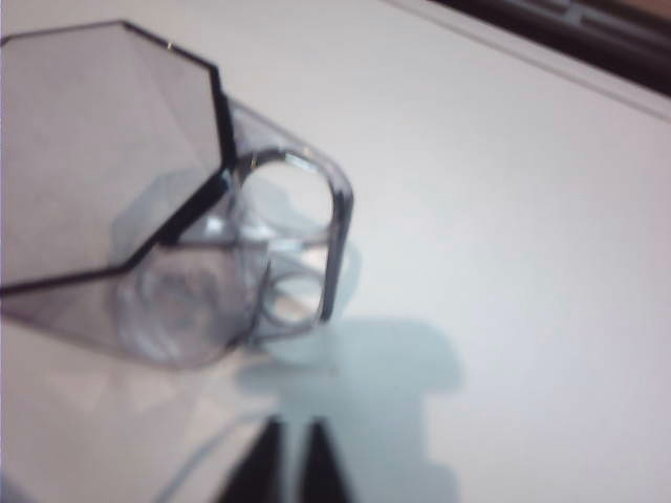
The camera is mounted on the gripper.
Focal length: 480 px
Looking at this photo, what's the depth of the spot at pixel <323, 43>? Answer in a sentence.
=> From the lens, the spot at pixel <323, 43> is about 26.8 cm away.
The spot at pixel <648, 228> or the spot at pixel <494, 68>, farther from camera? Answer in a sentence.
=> Between the spot at pixel <648, 228> and the spot at pixel <494, 68>, the more distant from the lens is the spot at pixel <494, 68>.
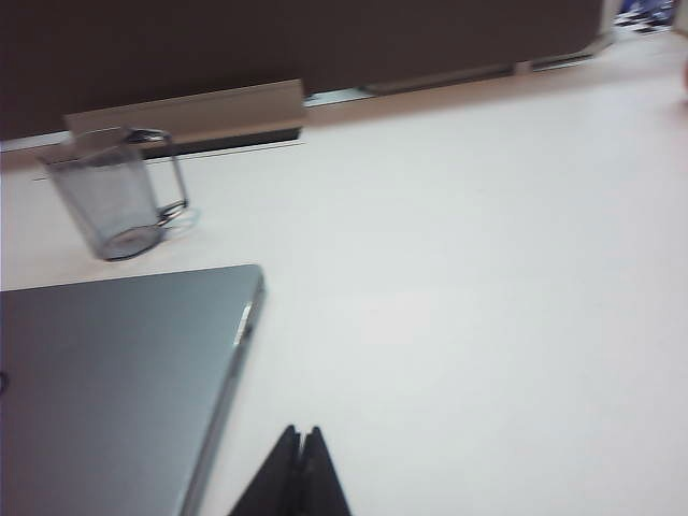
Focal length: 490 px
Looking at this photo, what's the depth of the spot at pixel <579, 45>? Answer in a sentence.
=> From the lens, the spot at pixel <579, 45> is about 67.7 cm away.
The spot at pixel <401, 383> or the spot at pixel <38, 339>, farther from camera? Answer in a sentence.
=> Between the spot at pixel <401, 383> and the spot at pixel <38, 339>, the more distant from the lens is the spot at pixel <38, 339>.
